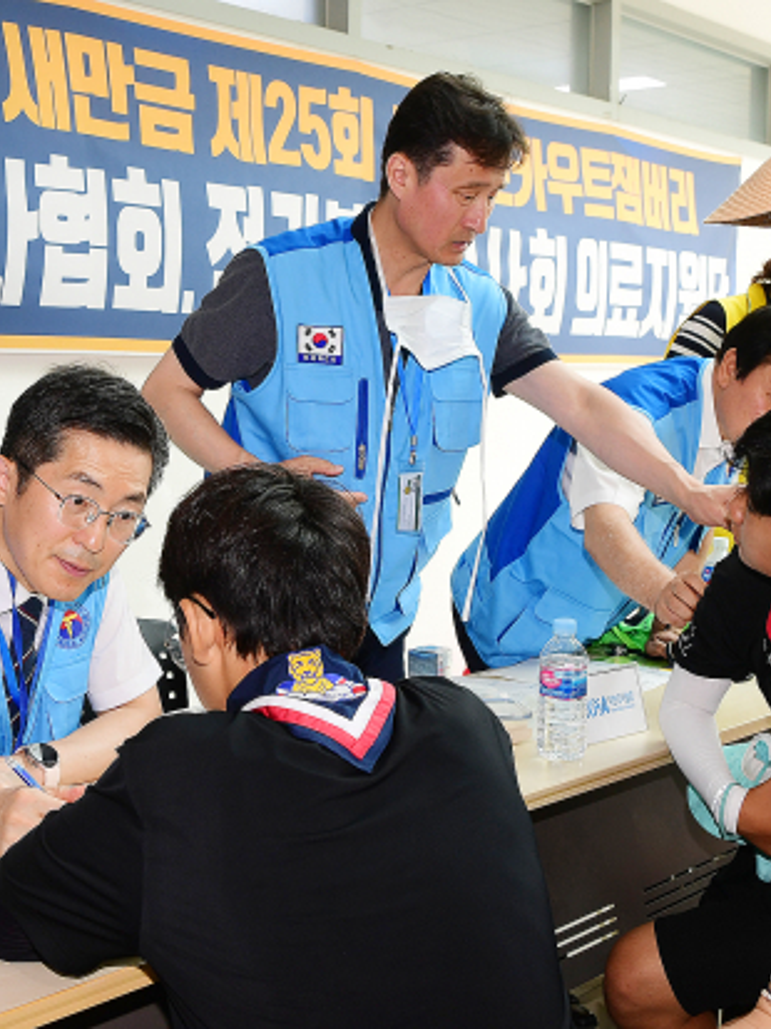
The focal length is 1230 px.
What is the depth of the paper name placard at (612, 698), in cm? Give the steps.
Edge pixels: (594, 663), (594, 744)
Actual span ~ 13.7 cm
Apparent span = 744 - 663 = 81 px
Depth = focal length * actual span / apparent span = 1230 * 13.7 / 81 = 208.0 cm
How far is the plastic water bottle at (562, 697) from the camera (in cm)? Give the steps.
Edge pixels: (565, 617), (561, 760)
Actual span ~ 22.5 cm
Apparent span = sqrt((565 - 561)**2 + (760 - 617)**2) = 143 px
Depth = focal length * actual span / apparent span = 1230 * 22.5 / 143 = 193.5 cm
